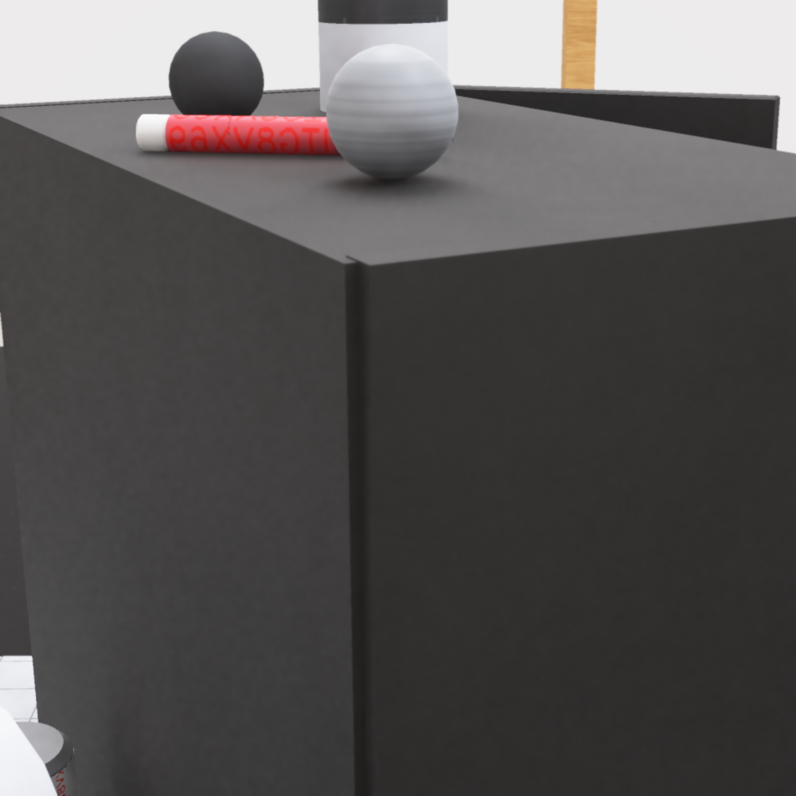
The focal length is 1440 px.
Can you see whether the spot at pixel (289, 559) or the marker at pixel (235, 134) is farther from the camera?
the marker at pixel (235, 134)
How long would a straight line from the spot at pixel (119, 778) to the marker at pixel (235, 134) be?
29.4 cm
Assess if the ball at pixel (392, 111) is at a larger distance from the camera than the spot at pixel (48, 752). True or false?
false
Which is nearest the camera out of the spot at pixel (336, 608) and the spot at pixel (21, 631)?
the spot at pixel (336, 608)
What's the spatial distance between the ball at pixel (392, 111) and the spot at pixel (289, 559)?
14.2 cm
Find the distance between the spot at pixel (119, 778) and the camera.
63.8 cm
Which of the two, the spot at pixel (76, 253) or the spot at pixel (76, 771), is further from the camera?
the spot at pixel (76, 771)
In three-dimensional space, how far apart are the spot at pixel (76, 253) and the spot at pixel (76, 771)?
28.6 cm
